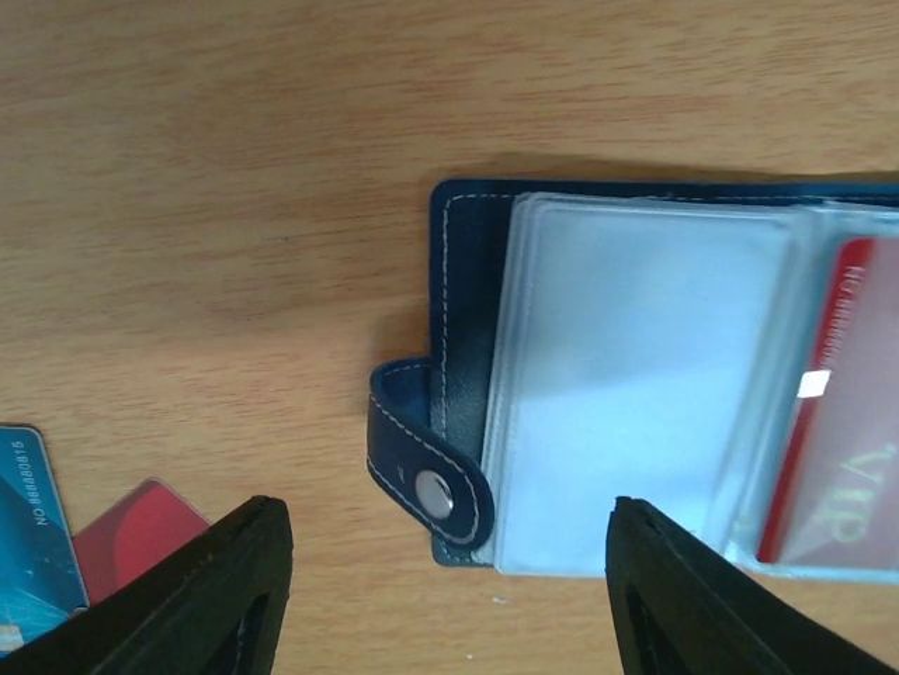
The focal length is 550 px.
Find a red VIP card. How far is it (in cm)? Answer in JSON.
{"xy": [835, 505], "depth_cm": 13.3}
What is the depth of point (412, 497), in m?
0.111
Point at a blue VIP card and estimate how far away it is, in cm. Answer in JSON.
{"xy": [42, 589], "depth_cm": 16.2}
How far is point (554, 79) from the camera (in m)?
0.109
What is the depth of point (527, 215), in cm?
11.1
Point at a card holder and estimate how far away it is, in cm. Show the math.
Position in the image: (447, 408)
Edge pixels: (373, 376), (801, 380)
Span in the image = sqrt((801 - 373)^2 + (380 - 376)^2) = 428 px
Real span: about 9.7 cm
Depth = focal length * real span / span in the image = 550 * 9.7 / 428 = 12.5 cm
